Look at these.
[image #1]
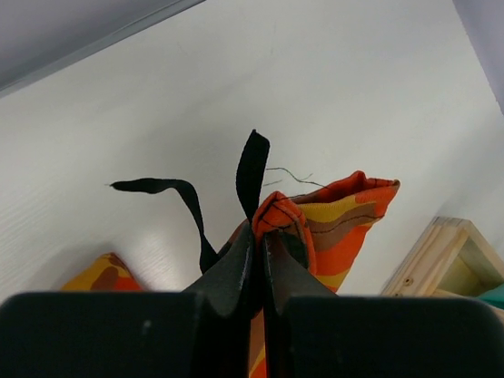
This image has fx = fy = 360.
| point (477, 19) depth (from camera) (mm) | 488 |
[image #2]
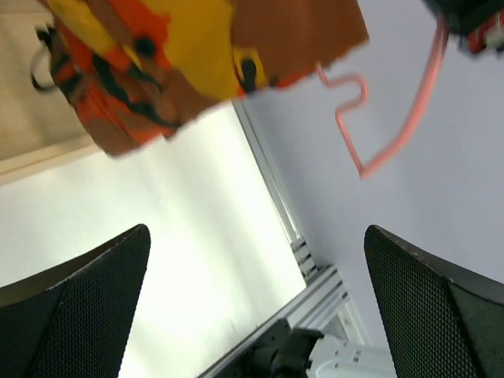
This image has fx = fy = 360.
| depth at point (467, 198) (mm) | 599 |
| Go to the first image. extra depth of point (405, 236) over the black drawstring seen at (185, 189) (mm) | 91 |
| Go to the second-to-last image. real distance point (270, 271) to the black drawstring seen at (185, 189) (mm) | 275 |
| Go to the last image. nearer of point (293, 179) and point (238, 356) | point (238, 356) |
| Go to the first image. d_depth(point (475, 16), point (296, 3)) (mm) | 81 |
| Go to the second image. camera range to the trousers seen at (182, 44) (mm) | 262 |
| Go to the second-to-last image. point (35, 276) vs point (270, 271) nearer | point (270, 271) |
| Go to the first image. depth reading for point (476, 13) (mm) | 485 |
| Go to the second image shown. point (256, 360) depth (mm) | 561 |
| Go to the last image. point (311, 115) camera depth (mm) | 744 |
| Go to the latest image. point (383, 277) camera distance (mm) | 128 |
